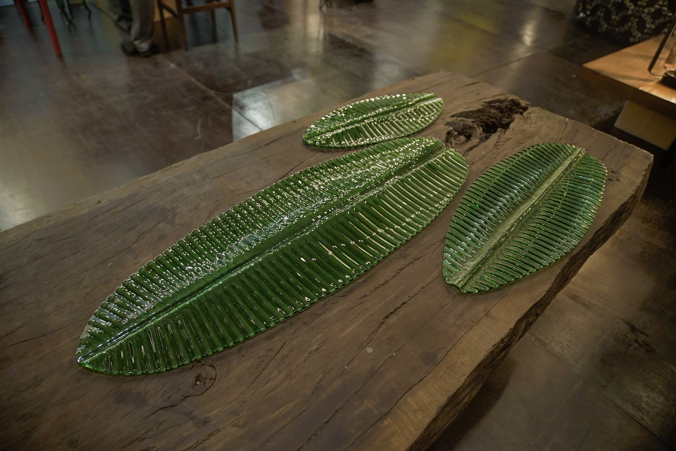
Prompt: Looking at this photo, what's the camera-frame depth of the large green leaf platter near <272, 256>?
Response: I'd estimate 79.1 centimetres.

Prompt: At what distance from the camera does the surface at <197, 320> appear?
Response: Around 71.6 centimetres.

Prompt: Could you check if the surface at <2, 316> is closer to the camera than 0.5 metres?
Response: No.

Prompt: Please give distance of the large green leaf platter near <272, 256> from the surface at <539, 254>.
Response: It's about 41.7 centimetres.

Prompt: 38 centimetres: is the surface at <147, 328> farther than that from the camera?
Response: Yes.

